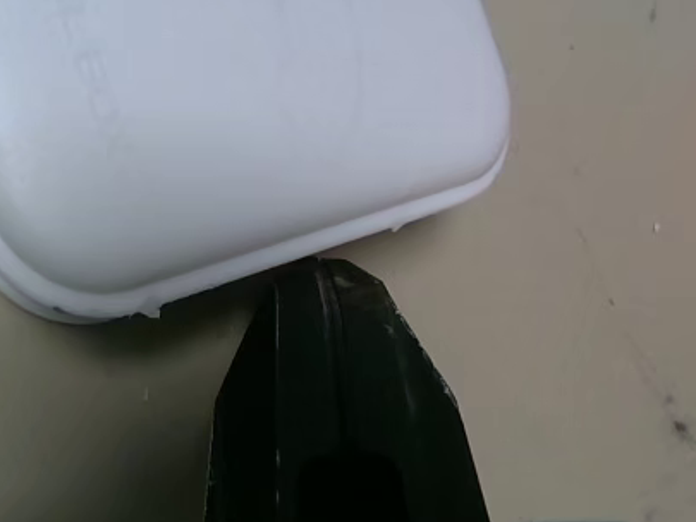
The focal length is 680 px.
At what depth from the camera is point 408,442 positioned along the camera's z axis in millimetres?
79

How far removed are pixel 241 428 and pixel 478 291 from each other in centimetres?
7.4

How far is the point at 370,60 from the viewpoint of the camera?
106 mm

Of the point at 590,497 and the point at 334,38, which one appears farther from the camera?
the point at 590,497

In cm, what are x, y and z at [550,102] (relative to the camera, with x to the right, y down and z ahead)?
(4.6, -3.7, 16.3)

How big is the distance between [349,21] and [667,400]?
0.389ft

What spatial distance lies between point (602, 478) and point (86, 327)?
0.113 m

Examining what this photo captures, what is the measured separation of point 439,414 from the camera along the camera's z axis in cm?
8.5

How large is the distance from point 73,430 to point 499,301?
3.48 inches

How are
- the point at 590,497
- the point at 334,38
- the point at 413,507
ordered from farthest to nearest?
1. the point at 590,497
2. the point at 334,38
3. the point at 413,507

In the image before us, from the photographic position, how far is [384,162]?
107mm

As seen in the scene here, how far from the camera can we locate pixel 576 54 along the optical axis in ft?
0.554

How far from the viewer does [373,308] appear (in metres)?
0.101

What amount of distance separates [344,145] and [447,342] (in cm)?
5.4

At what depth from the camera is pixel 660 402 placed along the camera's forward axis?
0.166 m

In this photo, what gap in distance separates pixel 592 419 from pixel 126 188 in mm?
114

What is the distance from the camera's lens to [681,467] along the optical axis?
0.546 ft

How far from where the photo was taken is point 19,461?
0.325ft

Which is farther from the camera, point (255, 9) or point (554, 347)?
point (554, 347)

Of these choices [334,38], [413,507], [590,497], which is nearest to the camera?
[413,507]

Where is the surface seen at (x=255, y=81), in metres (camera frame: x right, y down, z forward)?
(-0.013, -0.026, 0.096)

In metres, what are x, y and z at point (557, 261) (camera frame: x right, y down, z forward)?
(0.046, 0.000, 0.157)

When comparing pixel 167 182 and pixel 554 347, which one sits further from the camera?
pixel 554 347
